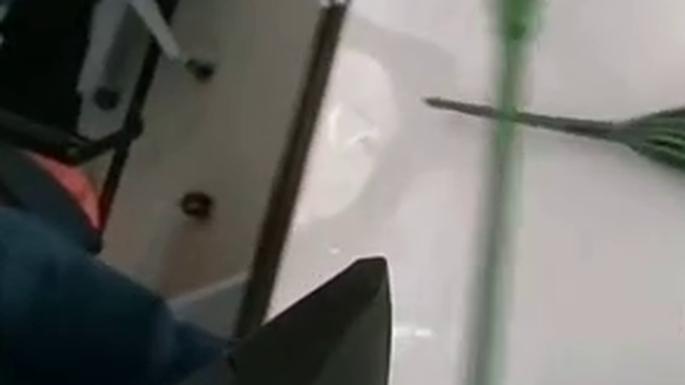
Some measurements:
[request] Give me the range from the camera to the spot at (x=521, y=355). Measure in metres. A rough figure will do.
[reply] about 0.31 metres
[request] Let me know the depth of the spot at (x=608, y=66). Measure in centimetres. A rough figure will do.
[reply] about 33 centimetres
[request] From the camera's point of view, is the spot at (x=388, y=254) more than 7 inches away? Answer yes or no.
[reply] yes
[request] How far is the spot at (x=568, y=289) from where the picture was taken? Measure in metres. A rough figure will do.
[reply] about 0.31 metres
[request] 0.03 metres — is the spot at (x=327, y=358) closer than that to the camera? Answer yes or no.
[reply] no
